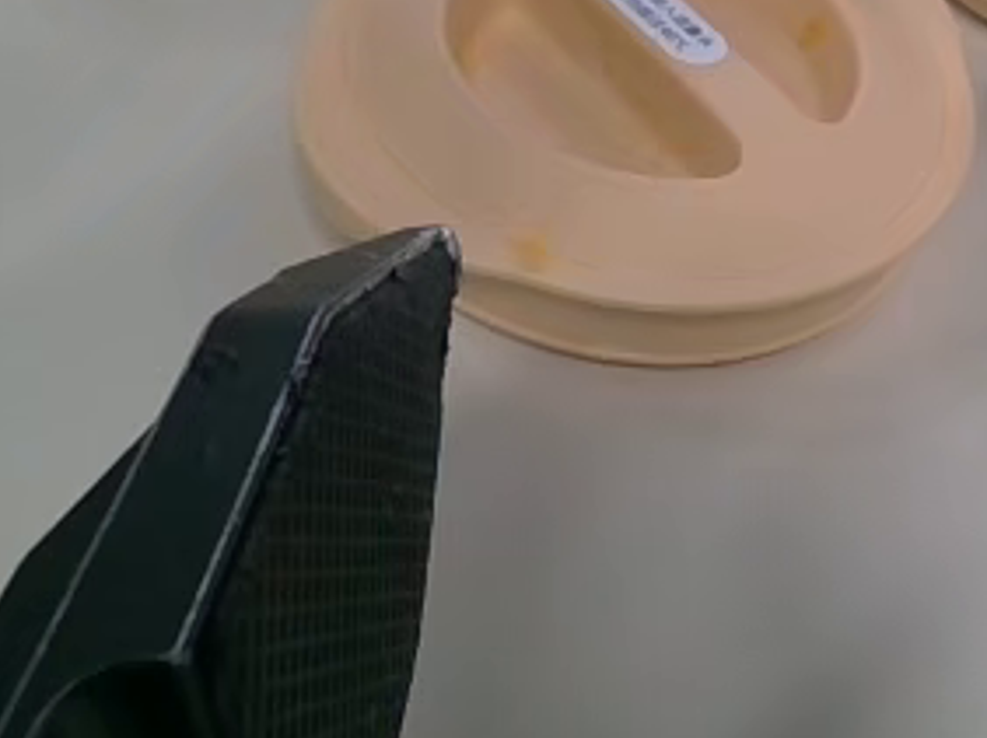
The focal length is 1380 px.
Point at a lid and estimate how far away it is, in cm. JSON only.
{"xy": [680, 96], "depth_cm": 26.8}
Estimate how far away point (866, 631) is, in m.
0.211
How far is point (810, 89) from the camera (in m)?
0.285
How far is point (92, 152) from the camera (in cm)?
24.9
